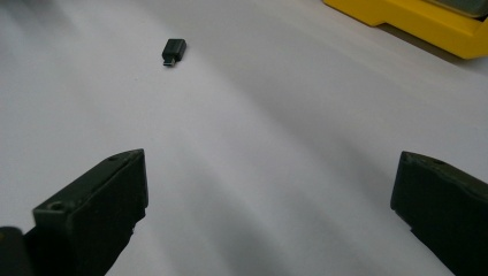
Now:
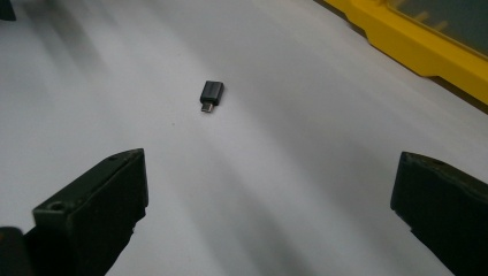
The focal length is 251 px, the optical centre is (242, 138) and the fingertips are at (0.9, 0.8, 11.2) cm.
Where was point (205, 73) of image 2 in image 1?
[167, 34]
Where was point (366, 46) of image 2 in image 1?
[320, 5]
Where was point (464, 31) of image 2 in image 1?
out of view
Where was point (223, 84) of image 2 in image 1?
[185, 42]
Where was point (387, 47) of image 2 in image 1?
[339, 3]
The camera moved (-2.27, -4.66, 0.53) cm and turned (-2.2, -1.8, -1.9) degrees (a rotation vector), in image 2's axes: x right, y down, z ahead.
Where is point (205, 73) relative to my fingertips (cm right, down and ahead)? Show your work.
Same point in image 1: (167, 34)
Lens distortion: small
Without the rotation = (167, 34) rotated by (2.2, 1.8, 1.9) degrees = (178, 21)
Disparity in y = 21 - 73 = -52 px
Pixels from centre = 21 - 138 = -117 px
Depth = (focal length · move down - pixels from centre · move ahead) / disparity = (251 · (-4.66) - (-117) · 0.53) / (-52) = (-1169.66 - (-62.01)) / (-52) = -1107.65 / (-52) = 21.3 cm
Right of the camera = (x - centre x) · depth / focal length = (205 - 242) · 21.3 / 251 = -3.1 cm
Down from the camera = (y - centre y) · depth / focal length = (73 - 138) · 21.3 / 251 = -5.5 cm
Offset = (right, down, depth) - fingertips = (-3.1, -5.5, 21.3) - (0.9, 0.8, 11.2) = (-4.0, -6.3, 10.1) cm
Between the fingers? no
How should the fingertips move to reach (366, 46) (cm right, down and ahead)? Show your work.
Same point in image 1: (320, 5)
Lens distortion: small
Without the rotation = (320, 5) rotated by (2.2, 1.8, 1.9) degrees = (335, -6)
Disparity in y = -6 - 46 = -52 px
Pixels from centre = -6 - 138 = -144 px
Depth = (focal length · move down - pixels from centre · move ahead) / disparity = (251 · (-4.66) - (-144) · 0.53) / (-52) = (-1169.66 - (-76.32)) / (-52) = -1093.34 / (-52) = 21.0 cm
Right of the camera ≈ 10.5 cm
Down from the camera ≈ -7.8 cm
Offset = (right, down, depth) - fingertips = (10.5, -7.8, 21.0) - (0.9, 0.8, 11.2) = (9.6, -8.6, 9.8) cm
Between the fingers? no
